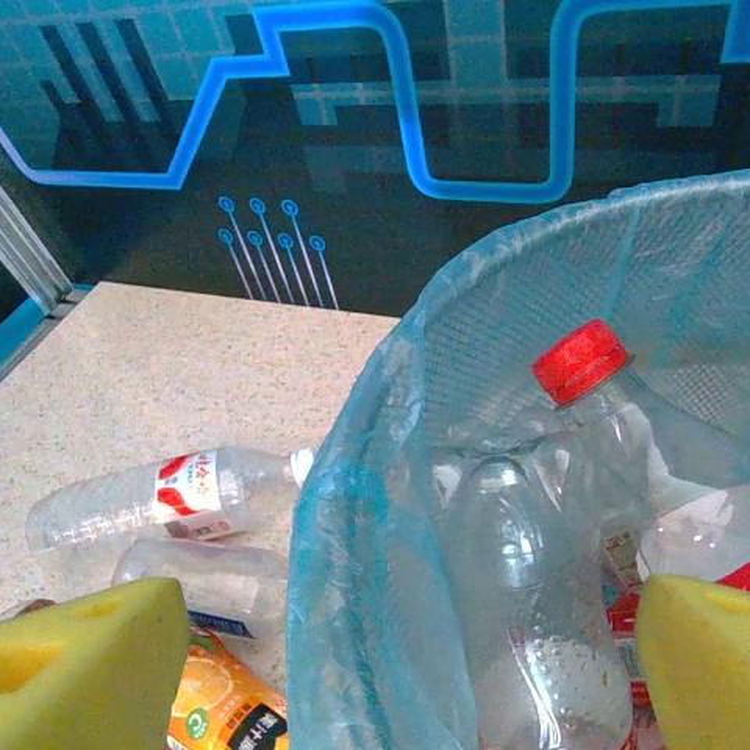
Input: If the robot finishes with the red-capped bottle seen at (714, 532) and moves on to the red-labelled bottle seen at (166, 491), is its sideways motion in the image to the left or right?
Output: left
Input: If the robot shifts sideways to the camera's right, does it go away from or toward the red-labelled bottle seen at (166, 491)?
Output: away from
